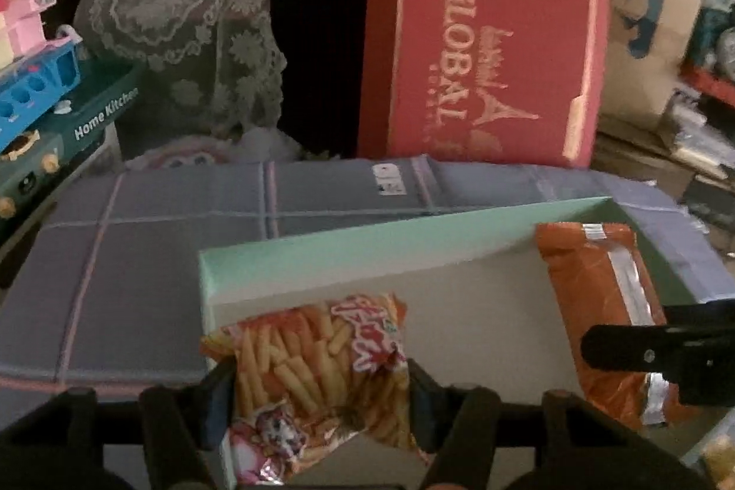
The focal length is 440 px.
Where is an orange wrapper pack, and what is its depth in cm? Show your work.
Position in the image: (323, 375)
Edge pixels: (297, 307), (335, 447)
Size in the image = √((335 − 297)² + (447 − 307)²) = 145 px
Physical size ≈ 4.6 cm
Depth = focal length × physical size / size in the image = 440 × 4.6 / 145 = 14.0 cm
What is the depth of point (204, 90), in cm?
82.7
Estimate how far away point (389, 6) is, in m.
0.47
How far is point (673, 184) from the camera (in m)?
0.59
